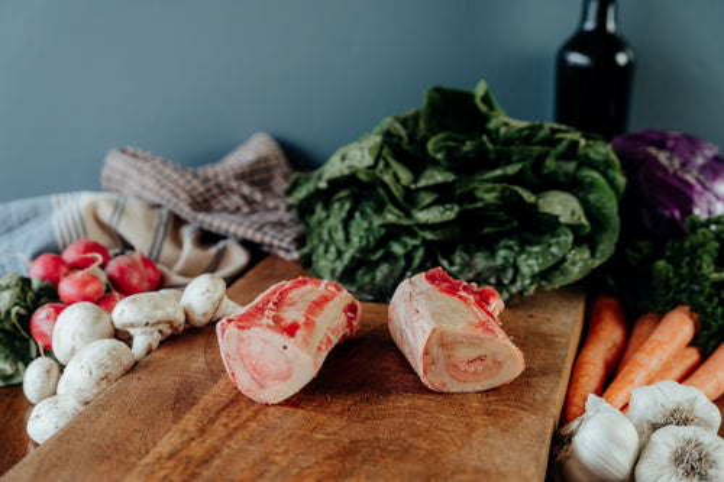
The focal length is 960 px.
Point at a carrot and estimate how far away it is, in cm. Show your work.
Pixel: (595, 355)
Edge pixels: (566, 423), (617, 300)
Span in the image = √((617 − 566)² + (423 − 300)²) = 133 px
Actual span ≈ 9.7 cm
Depth = focal length × actual span / span in the image = 960 × 9.7 / 133 = 70.0 cm
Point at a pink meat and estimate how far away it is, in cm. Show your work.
Pixel: (285, 336)
Edge pixels: (230, 377), (348, 293)
Span in the image = √((348 − 230)² + (377 − 293)²) = 145 px
Actual span ≈ 8.5 cm
Depth = focal length × actual span / span in the image = 960 × 8.5 / 145 = 56.3 cm
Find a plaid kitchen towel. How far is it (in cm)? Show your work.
Pixel: (217, 191)
Edge pixels: (103, 167), (296, 217)
Span in the image = √((296 − 103)² + (217 − 167)²) = 199 px
Actual span ≈ 18.1 cm
Depth = focal length × actual span / span in the image = 960 × 18.1 / 199 = 87.3 cm
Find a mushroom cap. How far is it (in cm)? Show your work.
Pixel: (149, 310)
Edge pixels: (110, 316), (181, 307)
Span in the image = √((181 − 110)² + (316 − 307)²) = 72 px
Actual span ≈ 4.7 cm
Depth = focal length × actual span / span in the image = 960 × 4.7 / 72 = 62.7 cm
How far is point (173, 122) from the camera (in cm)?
98.2
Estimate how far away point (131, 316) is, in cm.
62.7
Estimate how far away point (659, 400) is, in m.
0.58
